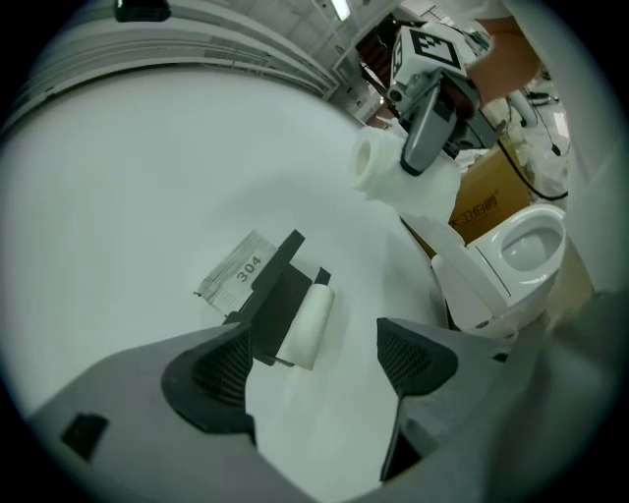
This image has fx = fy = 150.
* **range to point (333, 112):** 1820 mm
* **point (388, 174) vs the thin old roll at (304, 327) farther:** the thin old roll at (304, 327)
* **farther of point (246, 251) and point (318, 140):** point (318, 140)
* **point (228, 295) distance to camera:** 153 mm
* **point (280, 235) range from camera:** 304 mm
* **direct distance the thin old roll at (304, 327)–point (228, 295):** 96 mm
